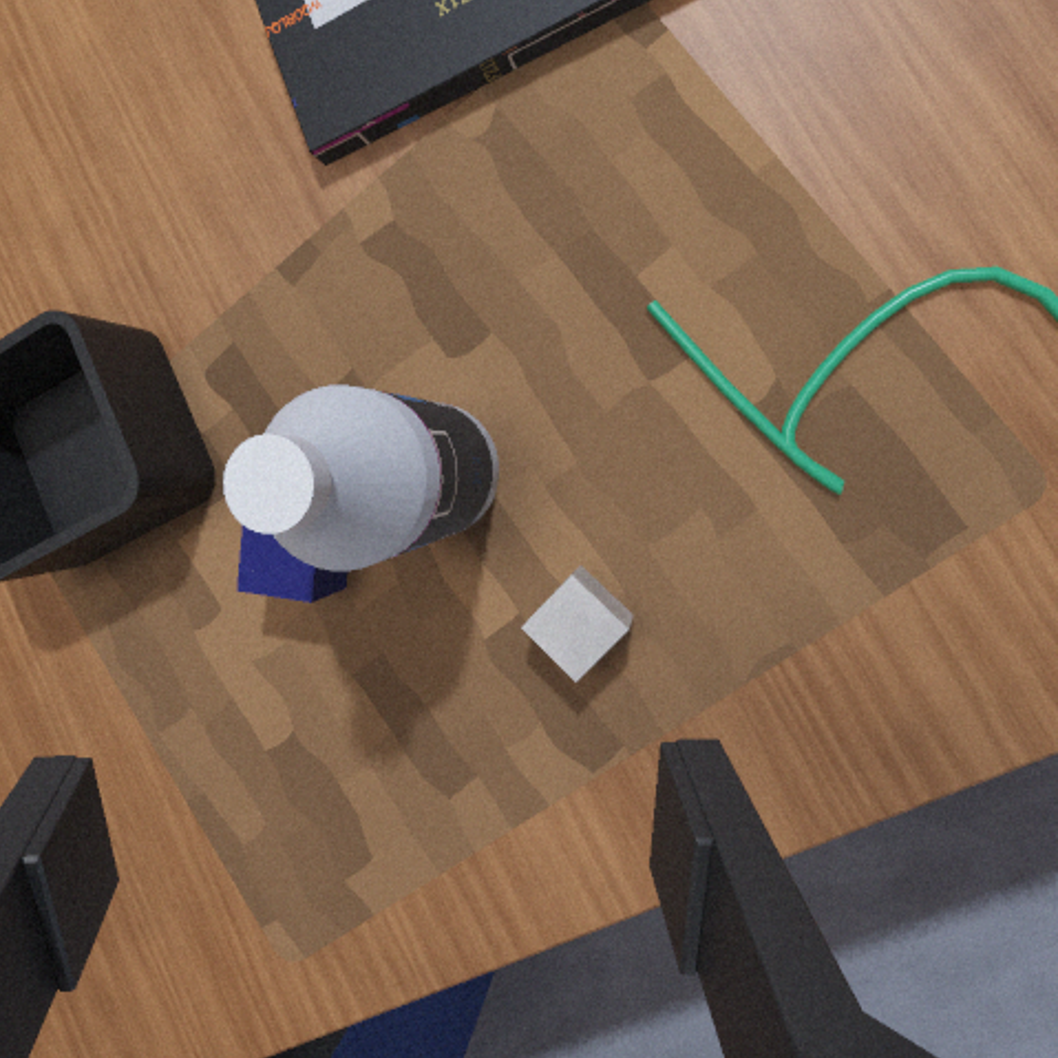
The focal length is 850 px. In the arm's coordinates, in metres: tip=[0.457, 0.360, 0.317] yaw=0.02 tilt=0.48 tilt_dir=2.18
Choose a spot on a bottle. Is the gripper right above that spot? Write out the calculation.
Bottle: pixel (363, 475)
Where the gripper would land: (591, 559)
Gap right in the picture ≈ -0.057 m
Gap up in the picture ≈ 0.045 m
Picture right, in the arm's axes = (cos(yaw), sin(yaw)) = (cos(0.02), sin(0.02)) = (1.000, 0.020)
Picture up, in the arm's axes = (-sin(yaw), cos(yaw)) = (-0.020, 1.000)
Move = gap right × picture right + gap up × picture up = -0.057 × (1.000, 0.020) + 0.045 × (-0.020, 1.000) = (-0.058, 0.044) m
Goal = tip + move = (0.457, 0.360) + (-0.058, 0.044) = (0.399, 0.404) m
Distance to move = √((-0.058)² + 0.044²) = 0.073 m
Lined up (within 0.02 m)? 0.073 ≥ 0.02, so no
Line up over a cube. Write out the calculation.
Cube: pixel (579, 623)
Where the gripper would land: (591, 559)
Gap right in the picture ≈ -0.001 m
Gap up in the picture ≈ -0.024 m
Picture right, in the arm's axes = (cos(yaw), sin(yaw)) = (cos(0.02), sin(0.02)) = (1.000, 0.020)
Picture up, in the arm's axes = (-sin(yaw), cos(yaw)) = (-0.020, 1.000)
Move = gap right × picture right + gap up × picture up = -0.001 × (1.000, 0.020) + (-0.024) × (-0.020, 1.000) = (-0.001, -0.024) m
Goal = tip + move = (0.457, 0.360) + (-0.001, -0.024) = (0.456, 0.336) m
Distance to move = √((-0.001)² + (-0.024)²) = 0.024 m
Lined up before the move (within 0.02 m)? 0.024 ≥ 0.02, so no
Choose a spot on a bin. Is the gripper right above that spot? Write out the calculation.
Bin: pixel (54, 449)
Where the gripper would land: (591, 559)
Gap right in the picture ≈ -0.302 m
Gap up in the picture ≈ 0.060 m
Picture right, in the arm's axes = (cos(yaw), sin(yaw)) = (cos(0.02), sin(0.02)) = (1.000, 0.020)
Picture up, in the arm's axes = (-sin(yaw), cos(yaw)) = (-0.020, 1.000)
Move = gap right × picture right + gap up × picture up = -0.302 × (1.000, 0.020) + 0.060 × (-0.020, 1.000) = (-0.303, 0.054) m
Goal = tip + move = (0.457, 0.360) + (-0.303, 0.054) = (0.154, 0.414) m
Distance to move = √((-0.303)² + 0.054²) = 0.308 m
Lined up (within 0.02 m)? 0.308 ≥ 0.02, so no
